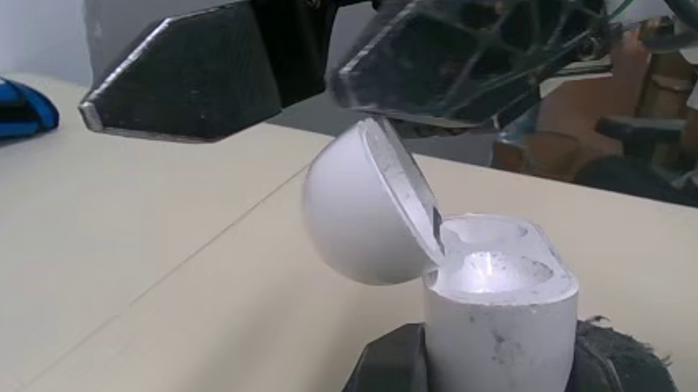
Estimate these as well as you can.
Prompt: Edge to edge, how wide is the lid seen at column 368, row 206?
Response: 0.017 meters

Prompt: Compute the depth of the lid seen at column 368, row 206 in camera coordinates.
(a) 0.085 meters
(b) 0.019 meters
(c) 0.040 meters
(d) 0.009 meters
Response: (a)

